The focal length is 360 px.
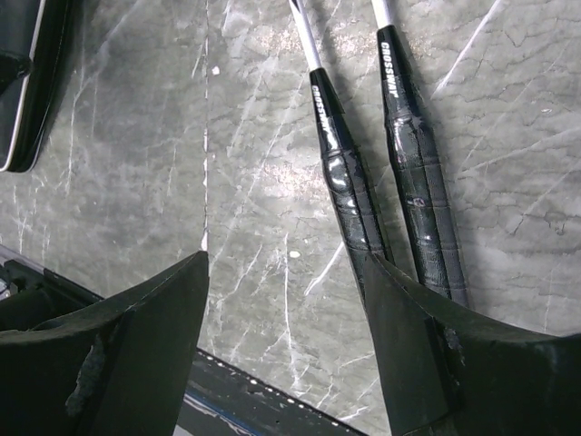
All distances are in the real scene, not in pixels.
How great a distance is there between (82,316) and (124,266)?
318 mm

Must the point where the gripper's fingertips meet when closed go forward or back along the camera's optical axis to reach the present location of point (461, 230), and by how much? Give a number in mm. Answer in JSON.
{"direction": "forward", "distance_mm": 53}

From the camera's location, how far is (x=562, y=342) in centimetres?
4.0

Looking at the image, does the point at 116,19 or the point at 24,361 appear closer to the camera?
the point at 24,361

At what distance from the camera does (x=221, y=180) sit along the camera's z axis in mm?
276

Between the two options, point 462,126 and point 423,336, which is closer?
point 423,336

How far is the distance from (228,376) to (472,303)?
0.778 feet

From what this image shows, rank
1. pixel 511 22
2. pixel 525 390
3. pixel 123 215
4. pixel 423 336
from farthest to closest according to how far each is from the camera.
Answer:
pixel 123 215
pixel 511 22
pixel 423 336
pixel 525 390

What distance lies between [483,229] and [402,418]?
0.446 ft

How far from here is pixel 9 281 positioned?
482mm

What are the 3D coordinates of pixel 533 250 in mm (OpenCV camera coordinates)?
(125, 18, 188)

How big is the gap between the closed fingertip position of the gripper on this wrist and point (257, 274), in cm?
14.1

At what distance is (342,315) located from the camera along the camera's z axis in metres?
0.26

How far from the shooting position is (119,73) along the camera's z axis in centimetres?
29.6

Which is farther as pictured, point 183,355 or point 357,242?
point 357,242

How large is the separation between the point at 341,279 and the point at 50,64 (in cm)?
32.2

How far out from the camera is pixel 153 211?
1.062 ft

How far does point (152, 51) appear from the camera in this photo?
27.3 centimetres

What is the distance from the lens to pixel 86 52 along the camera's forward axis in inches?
12.16

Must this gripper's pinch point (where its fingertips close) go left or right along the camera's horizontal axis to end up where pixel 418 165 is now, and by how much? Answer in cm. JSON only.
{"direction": "right", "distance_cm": 6.7}

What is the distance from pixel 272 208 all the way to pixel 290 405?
0.18 meters

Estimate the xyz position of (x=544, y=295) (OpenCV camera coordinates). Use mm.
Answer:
(134, 43, 191)

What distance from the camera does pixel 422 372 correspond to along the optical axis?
0.253 ft

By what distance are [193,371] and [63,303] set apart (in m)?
0.20

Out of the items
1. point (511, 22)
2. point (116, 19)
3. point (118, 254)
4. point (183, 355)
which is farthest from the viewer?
point (118, 254)

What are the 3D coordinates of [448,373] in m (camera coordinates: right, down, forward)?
(0.027, 0.028, 0.064)

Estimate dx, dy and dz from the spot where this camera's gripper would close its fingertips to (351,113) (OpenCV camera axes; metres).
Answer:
(0.038, -0.080, 0.064)
